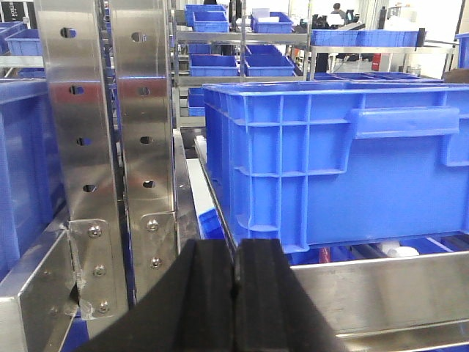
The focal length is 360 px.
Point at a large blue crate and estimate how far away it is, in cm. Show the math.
Position in the image: (31, 190)
Edge pixels: (32, 81), (32, 243)
Apparent span = 243 − 81 = 162 px
Actual span ≈ 16.8 cm
Depth = focal length × actual span ÷ apparent span = 360 × 16.8 ÷ 162 = 37.3 cm
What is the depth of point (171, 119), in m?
0.327
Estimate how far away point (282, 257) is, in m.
0.099
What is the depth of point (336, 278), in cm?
32.5
